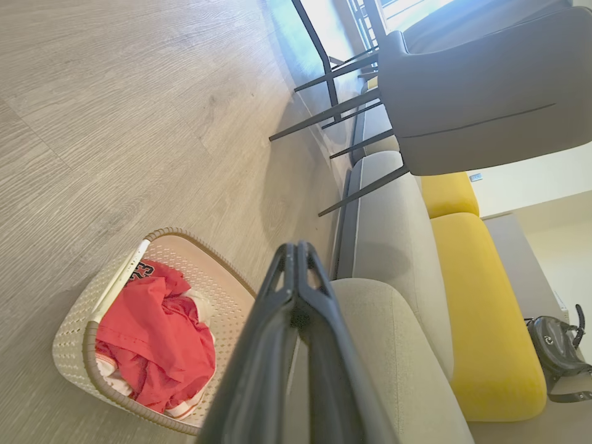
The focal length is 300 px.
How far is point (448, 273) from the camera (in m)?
1.73
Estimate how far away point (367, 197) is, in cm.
147.4
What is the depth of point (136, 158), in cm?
59.4
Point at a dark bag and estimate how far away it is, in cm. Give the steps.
Location: (564, 354)
Edges: (558, 318), (582, 401)
Apparent span = sqrt((582 - 558)**2 + (401 - 318)**2) = 86 px
Actual span ~ 42.0 cm
Distance = focal length * actual span / apparent span = 300 * 42.0 / 86 = 146.5 cm
